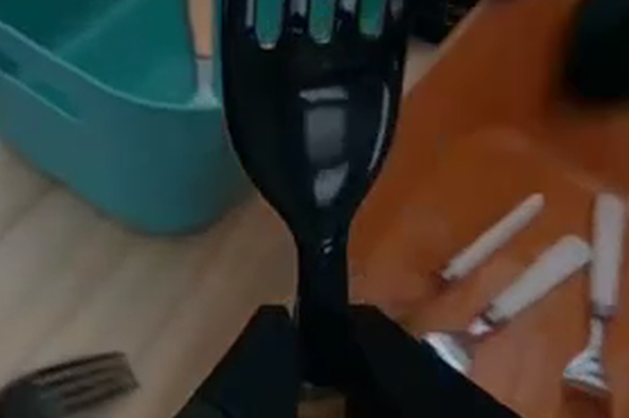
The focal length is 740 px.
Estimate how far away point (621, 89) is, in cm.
7.9
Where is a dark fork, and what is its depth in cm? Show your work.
Pixel: (311, 91)
Endpoints: (225, 97), (399, 97)
Size in the image = 399 − 225 = 174 px
Physical size ≈ 2.6 cm
Distance = focal length × physical size ÷ size in the image = 740 × 2.6 ÷ 174 = 11.1 cm
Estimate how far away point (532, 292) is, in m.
0.395
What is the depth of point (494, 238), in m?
0.411
